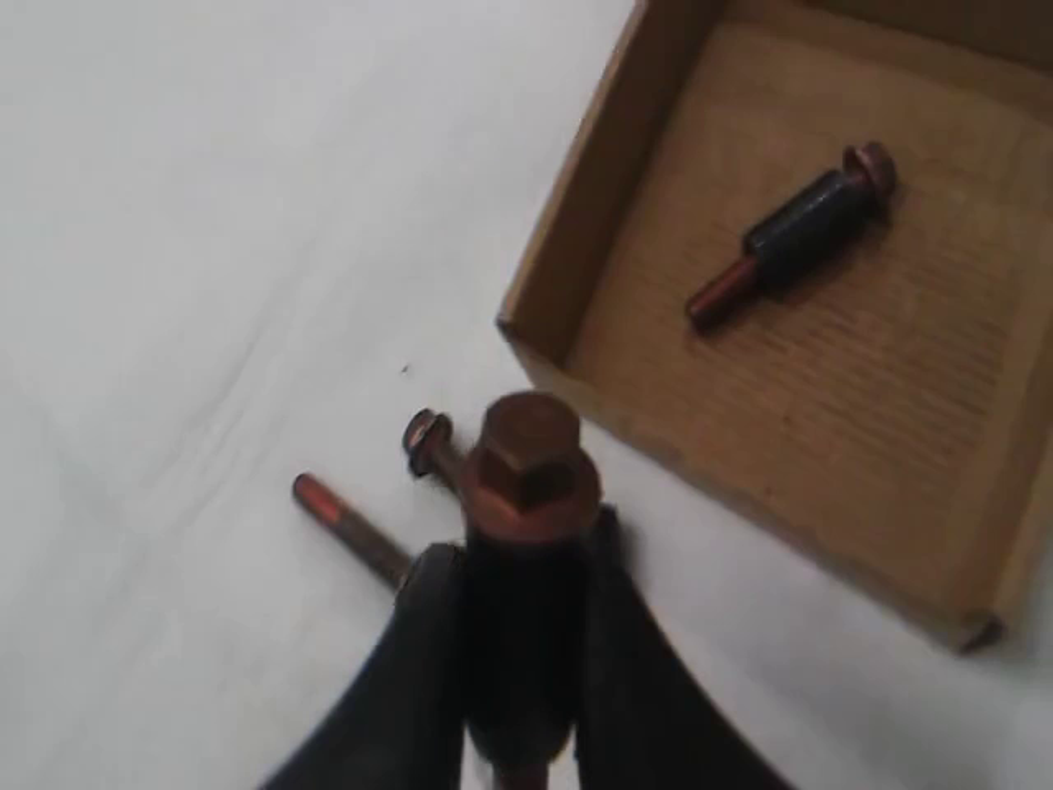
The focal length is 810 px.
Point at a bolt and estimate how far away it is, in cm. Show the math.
Position in the image: (831, 209)
Edge pixels: (694, 324), (891, 158)
Size in pixels = sqrt((891 - 694)**2 + (324 - 158)**2) = 258 px
True size ~ 7.8 cm
Distance from the camera = focal length * true size / size in pixels = 810 * 7.8 / 258 = 24.5 cm
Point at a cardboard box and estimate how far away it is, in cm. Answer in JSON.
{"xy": [867, 410], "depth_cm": 24.2}
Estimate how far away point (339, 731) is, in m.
0.076
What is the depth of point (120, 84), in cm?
40.0
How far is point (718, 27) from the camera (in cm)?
29.3
